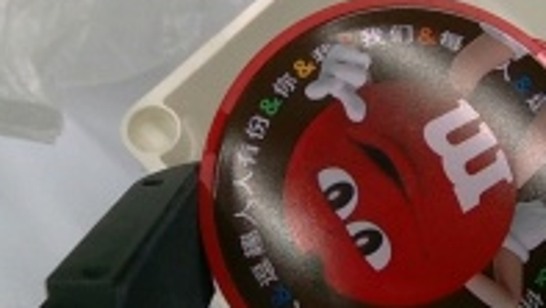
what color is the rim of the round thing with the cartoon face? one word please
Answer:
red
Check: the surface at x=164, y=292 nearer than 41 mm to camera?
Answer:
No.
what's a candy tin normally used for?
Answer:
it's used to hold and store sweets.
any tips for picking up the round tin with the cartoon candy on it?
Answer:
grip it gently by the rim so you don't dent it or scratch the printed top.
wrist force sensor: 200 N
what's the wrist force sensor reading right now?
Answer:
200 newtons
